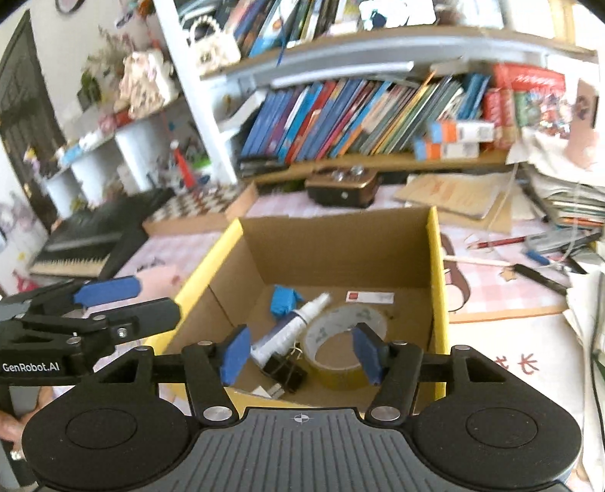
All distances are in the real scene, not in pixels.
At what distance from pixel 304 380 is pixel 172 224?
1.694ft

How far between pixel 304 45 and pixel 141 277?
1.735 feet

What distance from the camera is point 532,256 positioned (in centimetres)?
31.6

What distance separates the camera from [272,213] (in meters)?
0.609

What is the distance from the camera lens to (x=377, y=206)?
52.9cm

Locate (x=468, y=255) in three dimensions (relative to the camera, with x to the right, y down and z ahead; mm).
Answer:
(237, 11, 360)

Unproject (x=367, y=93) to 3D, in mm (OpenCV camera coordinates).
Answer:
(143, -342, 564)

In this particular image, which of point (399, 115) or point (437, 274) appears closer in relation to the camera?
point (437, 274)

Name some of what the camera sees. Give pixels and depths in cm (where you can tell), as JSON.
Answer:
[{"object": "small white block", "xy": [263, 391]}, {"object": "small white-and-red card", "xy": [368, 297], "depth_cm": 31.1}, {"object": "white-capped bottle", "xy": [297, 322], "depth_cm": 30.6}, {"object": "tape roll", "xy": [342, 361]}, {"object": "yellow-rimmed cardboard box", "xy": [435, 264]}, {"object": "black binder clip", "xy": [285, 370], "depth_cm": 27.3}]

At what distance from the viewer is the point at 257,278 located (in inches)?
15.65

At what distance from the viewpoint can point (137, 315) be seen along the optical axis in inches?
4.88

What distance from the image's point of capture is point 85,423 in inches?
1.53

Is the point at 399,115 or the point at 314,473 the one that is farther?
the point at 399,115

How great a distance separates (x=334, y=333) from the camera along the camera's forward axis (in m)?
0.306

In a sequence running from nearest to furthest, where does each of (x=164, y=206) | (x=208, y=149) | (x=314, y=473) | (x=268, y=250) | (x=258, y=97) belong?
1. (x=314, y=473)
2. (x=268, y=250)
3. (x=258, y=97)
4. (x=208, y=149)
5. (x=164, y=206)

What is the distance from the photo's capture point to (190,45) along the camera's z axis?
0.511 meters

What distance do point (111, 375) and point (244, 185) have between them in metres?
0.635

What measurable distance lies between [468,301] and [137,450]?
355 mm
